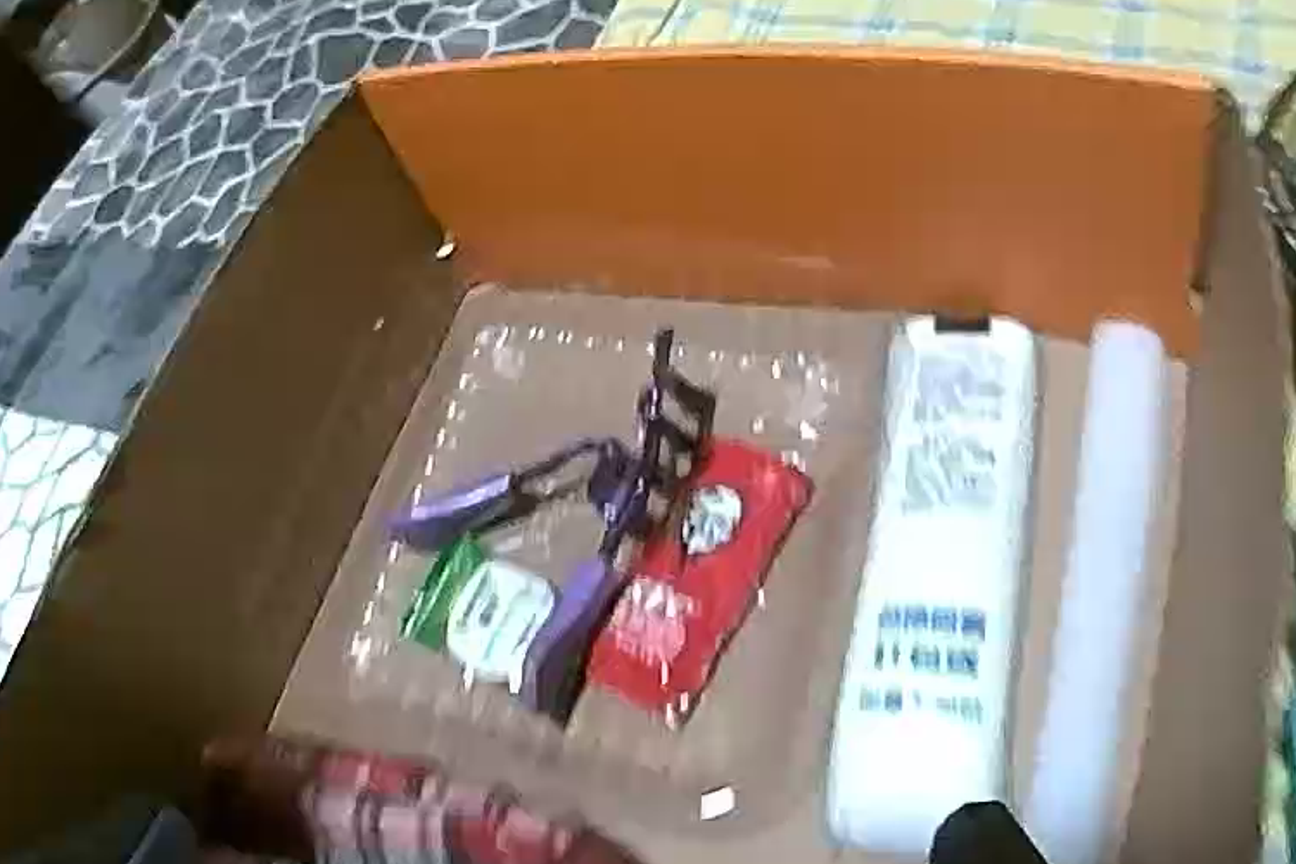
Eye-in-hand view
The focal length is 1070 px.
If the image is revealed gradually from the bottom up, which of the white roll located at [1125, 405] or the red packet located at [702, 569] appears last?
[a] the red packet [b] the white roll
b
If I tell someone standing where the camera is to look right of the white roll located at [1125, 405] to find the red packet located at [702, 569], is that correct advice?
[a] yes [b] no
b
Facing the lens head-on, would the white roll located at [1125, 405] be off to your left or right?
[a] left [b] right
a
